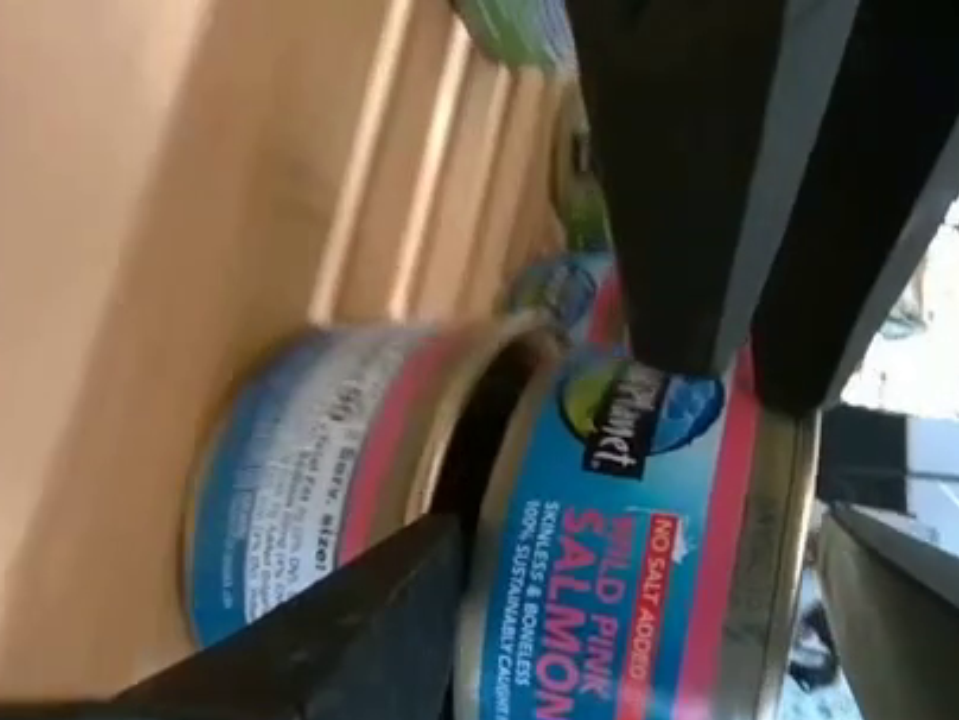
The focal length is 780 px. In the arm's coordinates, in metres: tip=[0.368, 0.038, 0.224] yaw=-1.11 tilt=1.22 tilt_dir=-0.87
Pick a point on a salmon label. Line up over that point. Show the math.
Salmon label: at (623, 592)
Spot straight below the gripper: (557, 549)
Gap right in the image ≈ 0.004 m
Gap up in the image ≈ -0.006 m
Image right, in the arm's axes = (cos(yaw), sin(yaw)) = (cos(-1.11), sin(-1.11)) = (0.445, -0.896)
Image up, in the arm's axes = (-sin(yaw), cos(yaw)) = (0.896, 0.445)
Move = gap right × image right + gap up × image up = 0.004 × (0.445, -0.896) + (-0.006) × (0.896, 0.445) = (-0.004, -0.006) m
Target = tip + move = (0.368, 0.038) + (-0.004, -0.006) = (0.364, 0.032) m
Distance to move = √((-0.004)² + (-0.006)²) = 0.007 m
Lined up before moving (within 0.02 m)? 0.007 < 0.02, so yes
